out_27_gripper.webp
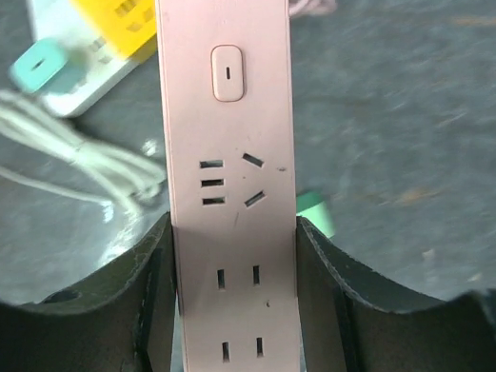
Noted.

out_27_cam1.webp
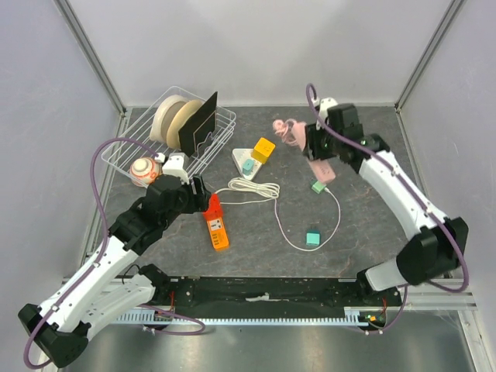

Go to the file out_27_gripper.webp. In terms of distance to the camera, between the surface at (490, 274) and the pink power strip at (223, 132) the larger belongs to the surface at (490, 274).
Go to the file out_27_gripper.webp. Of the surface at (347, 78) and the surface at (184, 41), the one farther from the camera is the surface at (347, 78).
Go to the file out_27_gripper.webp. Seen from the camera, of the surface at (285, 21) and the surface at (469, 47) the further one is the surface at (469, 47).
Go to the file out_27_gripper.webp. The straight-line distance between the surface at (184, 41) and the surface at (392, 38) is 11 inches.
